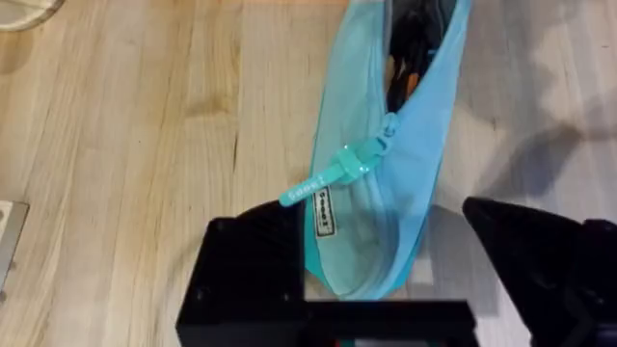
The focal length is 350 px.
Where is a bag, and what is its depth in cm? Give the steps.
Pixel: (369, 186)
Opposite edges: (319, 125), (440, 158)
Span in pixels = sqrt((440 - 319)^2 + (158 - 125)^2) = 125 px
Real span ≈ 7.4 cm
Distance = focal length * real span / span in pixels = 350 * 7.4 / 125 = 20.7 cm
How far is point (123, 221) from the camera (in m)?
0.28
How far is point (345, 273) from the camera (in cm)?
21.9
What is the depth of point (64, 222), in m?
0.29
